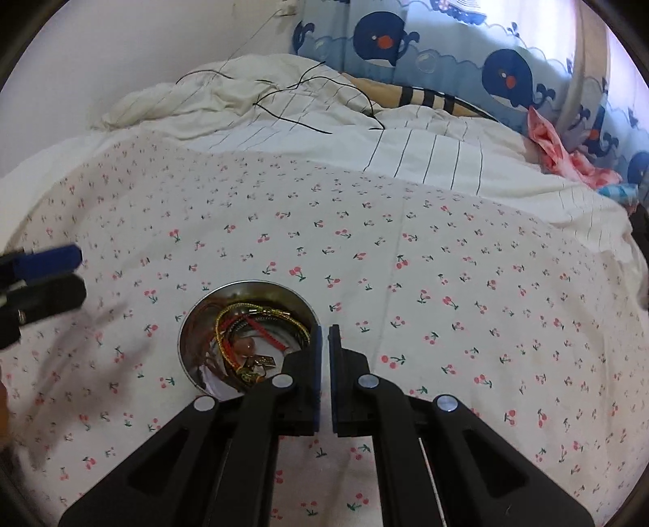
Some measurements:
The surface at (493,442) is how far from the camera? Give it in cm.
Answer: approx. 4.5 cm
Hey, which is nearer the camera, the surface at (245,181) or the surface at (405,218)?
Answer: the surface at (405,218)
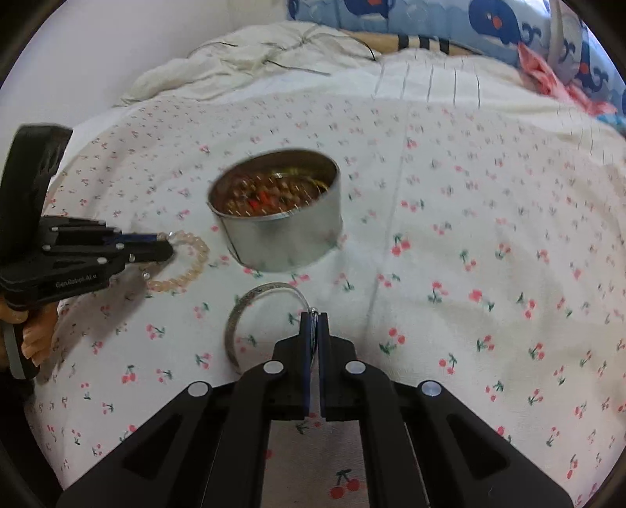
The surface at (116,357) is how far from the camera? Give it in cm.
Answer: approx. 12.9 cm
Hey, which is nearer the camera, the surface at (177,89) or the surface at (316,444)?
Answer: the surface at (316,444)
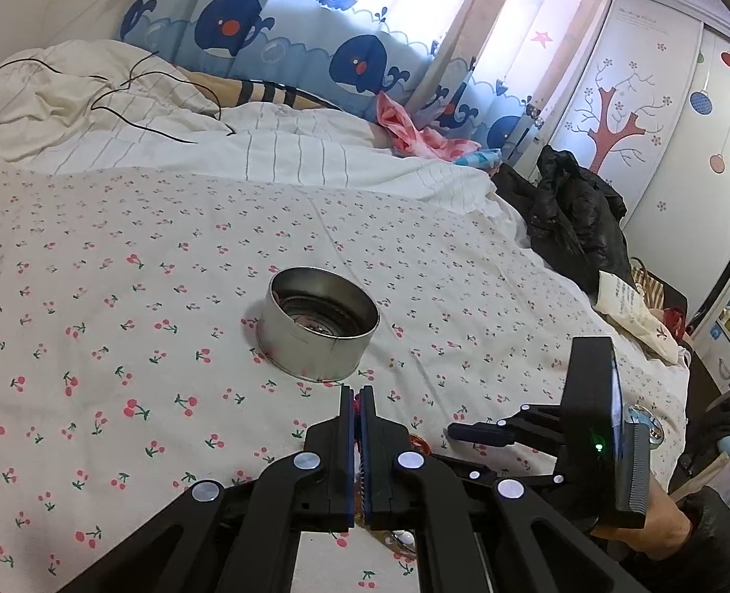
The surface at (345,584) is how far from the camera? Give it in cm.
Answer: approx. 12.9 cm
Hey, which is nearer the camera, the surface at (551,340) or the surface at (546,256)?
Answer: the surface at (551,340)
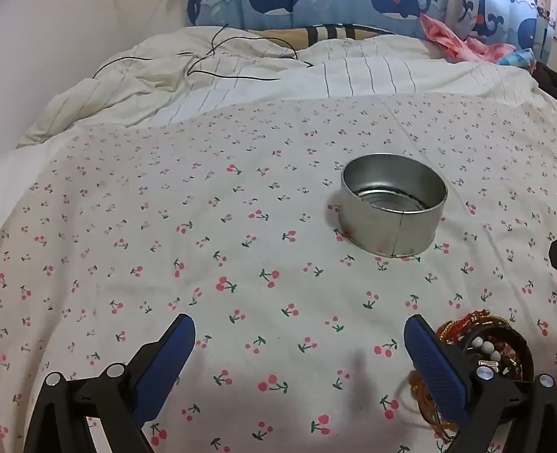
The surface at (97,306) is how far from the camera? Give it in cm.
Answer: approx. 20.0 cm
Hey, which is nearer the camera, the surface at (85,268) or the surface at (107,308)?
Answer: the surface at (107,308)
